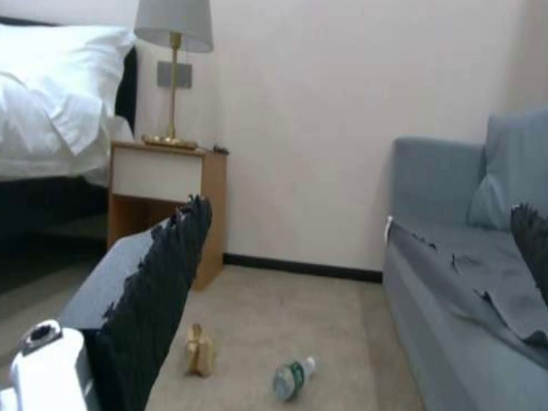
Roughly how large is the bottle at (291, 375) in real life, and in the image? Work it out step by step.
Actual size ~ 7.5 cm
Edges: (280, 366), (303, 384)
Apparent size = sqrt((303 - 280)**2 + (384 - 366)**2) = 29 px
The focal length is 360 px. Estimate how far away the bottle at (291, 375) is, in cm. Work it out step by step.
Distance from the camera = focal length * actual size / apparent size = 360 * 7.5 / 29 = 93.1 cm
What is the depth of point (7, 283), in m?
1.392
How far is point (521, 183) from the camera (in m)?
1.377
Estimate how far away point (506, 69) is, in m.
1.834
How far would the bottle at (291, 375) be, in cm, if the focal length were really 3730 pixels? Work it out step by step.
Distance from the camera = focal length * actual size / apparent size = 3730 * 7.5 / 29 = 964.7 cm
